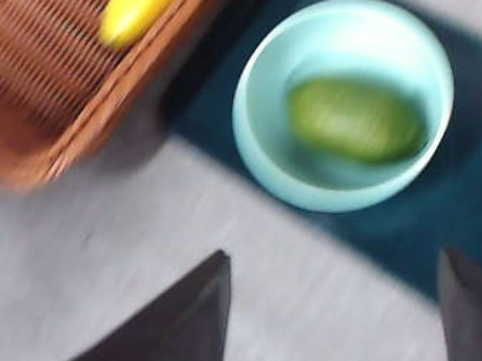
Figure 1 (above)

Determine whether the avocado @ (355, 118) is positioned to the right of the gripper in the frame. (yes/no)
yes
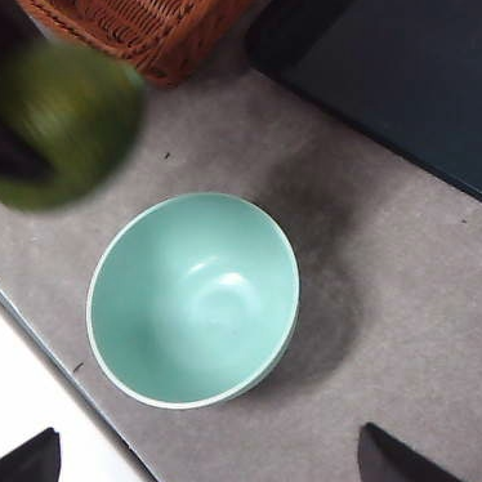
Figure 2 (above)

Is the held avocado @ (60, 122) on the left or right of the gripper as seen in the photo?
left
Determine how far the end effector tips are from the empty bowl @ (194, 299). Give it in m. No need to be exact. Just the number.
0.24
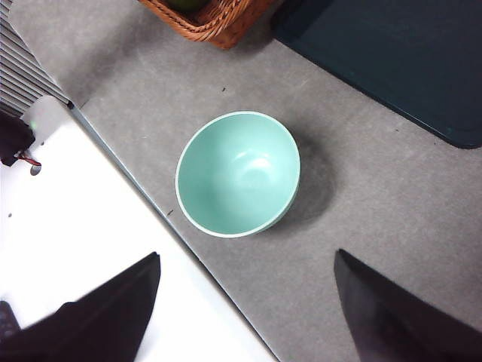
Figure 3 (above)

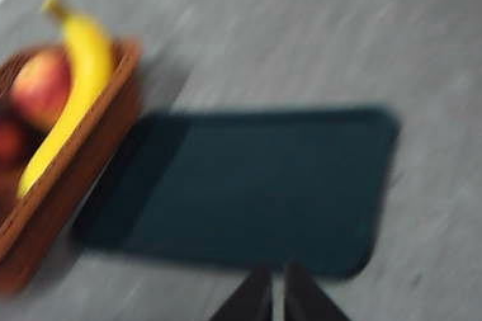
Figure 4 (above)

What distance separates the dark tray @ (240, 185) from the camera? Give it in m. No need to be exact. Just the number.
0.46
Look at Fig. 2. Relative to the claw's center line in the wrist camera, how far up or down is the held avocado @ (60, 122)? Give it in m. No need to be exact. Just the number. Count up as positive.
0.06
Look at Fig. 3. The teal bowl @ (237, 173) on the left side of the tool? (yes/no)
yes
